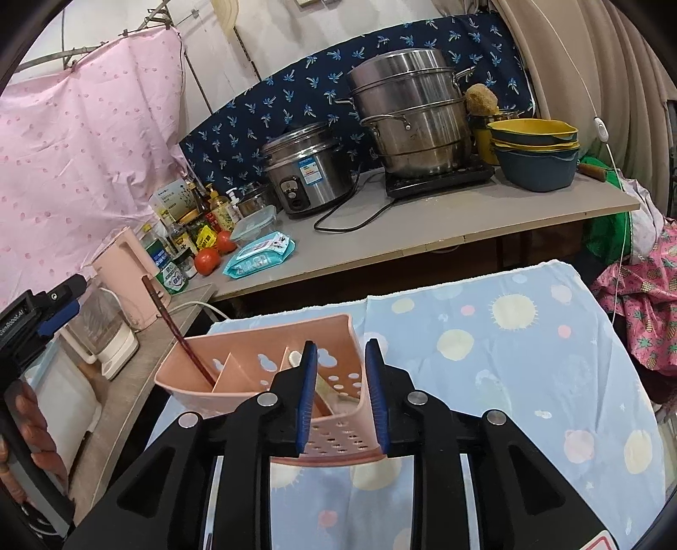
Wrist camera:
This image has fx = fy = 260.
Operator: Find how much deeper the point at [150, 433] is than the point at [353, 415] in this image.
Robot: 164 mm
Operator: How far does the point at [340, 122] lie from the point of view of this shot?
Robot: 828 mm
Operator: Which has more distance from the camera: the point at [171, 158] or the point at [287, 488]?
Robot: the point at [171, 158]
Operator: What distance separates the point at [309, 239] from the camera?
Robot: 626 mm
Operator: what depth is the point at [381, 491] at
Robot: 179 mm
